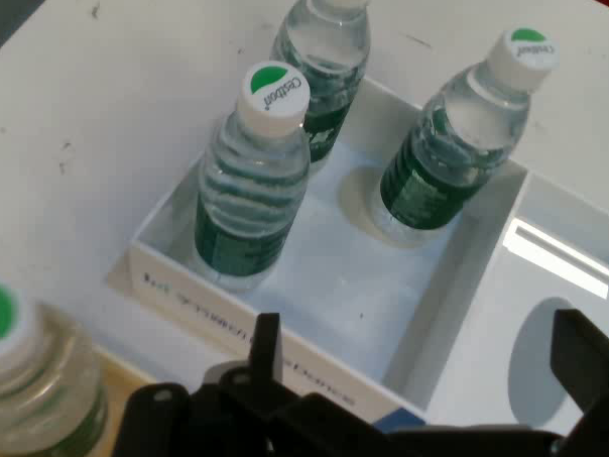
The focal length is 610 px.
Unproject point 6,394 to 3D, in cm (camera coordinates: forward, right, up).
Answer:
(22.0, -10.6, -5.9)

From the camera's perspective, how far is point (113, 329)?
0.40 metres

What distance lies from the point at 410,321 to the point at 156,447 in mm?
352

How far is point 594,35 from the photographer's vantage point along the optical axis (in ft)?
2.02

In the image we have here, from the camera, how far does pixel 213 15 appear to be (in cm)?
53.6

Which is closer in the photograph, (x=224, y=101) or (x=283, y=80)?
(x=283, y=80)

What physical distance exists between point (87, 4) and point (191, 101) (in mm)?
128

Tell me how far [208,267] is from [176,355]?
6.2cm

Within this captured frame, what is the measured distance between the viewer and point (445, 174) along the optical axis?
1.238 feet

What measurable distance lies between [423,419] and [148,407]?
0.25 meters

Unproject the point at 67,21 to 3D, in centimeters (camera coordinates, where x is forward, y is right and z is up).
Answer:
(50.3, -19.5, 17.0)

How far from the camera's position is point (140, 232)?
349 mm

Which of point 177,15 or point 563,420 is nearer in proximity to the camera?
point 563,420

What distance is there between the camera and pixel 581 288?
482 mm

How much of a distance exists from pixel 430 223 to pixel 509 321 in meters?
0.10

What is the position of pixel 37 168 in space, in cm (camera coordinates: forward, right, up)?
(44.1, -19.1, 4.3)

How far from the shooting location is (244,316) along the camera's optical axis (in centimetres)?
34.9

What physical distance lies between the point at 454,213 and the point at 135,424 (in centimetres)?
34.0

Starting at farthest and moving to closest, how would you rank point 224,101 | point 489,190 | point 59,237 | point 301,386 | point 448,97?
point 224,101 > point 489,190 > point 59,237 > point 301,386 > point 448,97

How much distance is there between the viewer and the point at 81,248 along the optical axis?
42.0cm

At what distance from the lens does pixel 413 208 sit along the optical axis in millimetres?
416

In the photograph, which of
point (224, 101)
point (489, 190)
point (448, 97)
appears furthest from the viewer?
point (224, 101)

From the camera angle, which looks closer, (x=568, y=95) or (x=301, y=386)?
(x=301, y=386)
